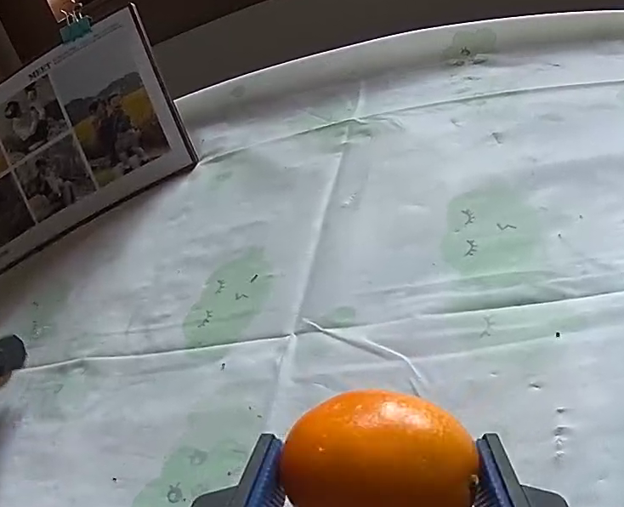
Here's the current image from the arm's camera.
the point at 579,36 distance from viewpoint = 35 cm
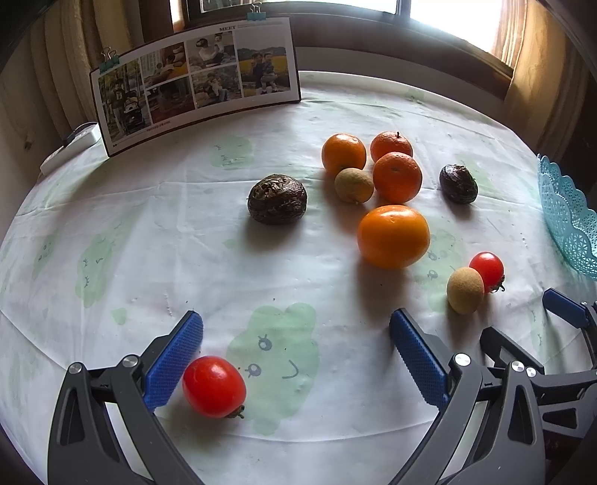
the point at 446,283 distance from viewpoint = 13 cm
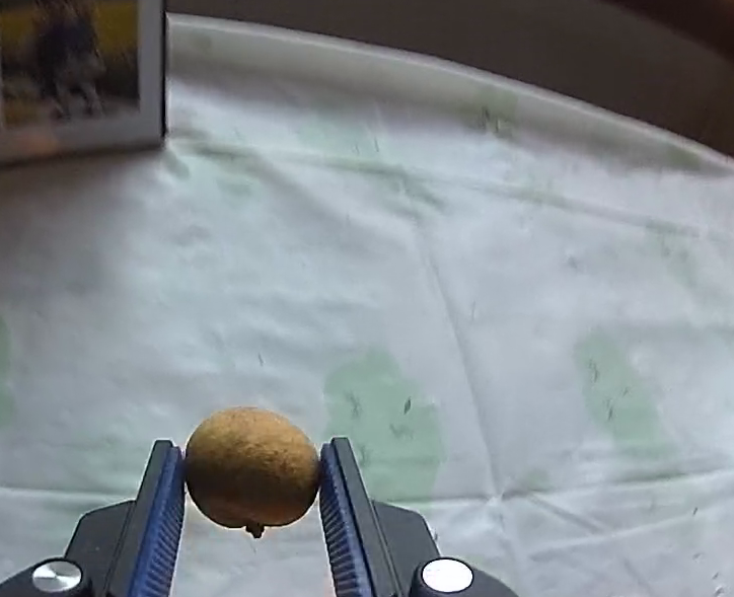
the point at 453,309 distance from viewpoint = 28 cm
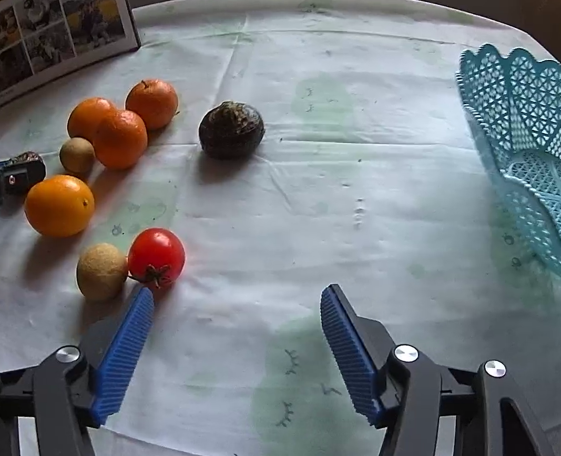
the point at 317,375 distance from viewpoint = 12 cm
